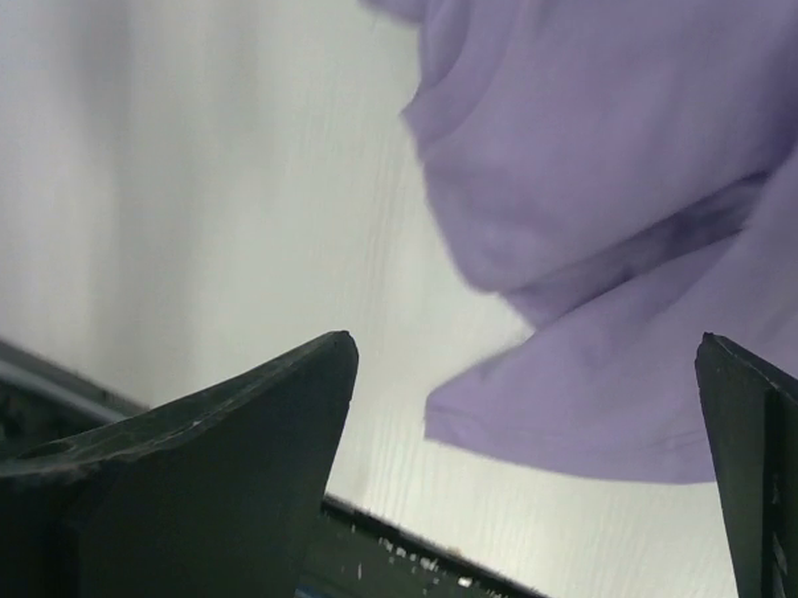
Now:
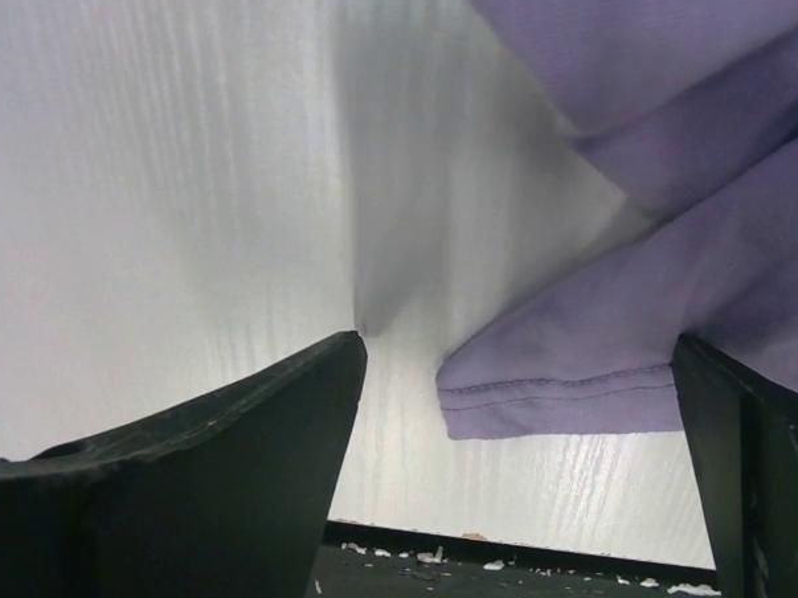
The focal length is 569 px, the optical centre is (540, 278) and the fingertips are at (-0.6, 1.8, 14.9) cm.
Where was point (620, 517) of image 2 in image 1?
[540, 560]
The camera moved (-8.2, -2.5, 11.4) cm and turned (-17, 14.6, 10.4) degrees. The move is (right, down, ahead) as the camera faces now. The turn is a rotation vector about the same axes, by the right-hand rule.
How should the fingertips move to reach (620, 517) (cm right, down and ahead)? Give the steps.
In image 1: (540, 560)
Lens distortion: small
Without the rotation = (540, 560) rotated by (17, -14.6, -10.4) degrees = (432, 384)
Disparity in x = 432 - 620 = -188 px
Pixels from centre = 432 - 540 = -108 px
Depth = (focal length * move right - pixels from centre * move ahead) / disparity = (569 * (-8.2) - (-108) * 11.4) / (-188) = (-4665.8 - (-1231.2)) / (-188) = -3434.6 / (-188) = 18.3 cm
Right of the camera = (x - centre x) * depth / focal length = (620 - 540) * 18.3 / 569 = 2.6 cm
Down from the camera = (y - centre y) * depth / focal length = (517 - 278) * 18.3 / 569 = 7.7 cm
Offset = (right, down, depth) - fingertips = (2.6, 7.7, 18.3) - (-0.6, 1.8, 14.9) = (3.2, 5.9, 3.4) cm
Between the fingers? no
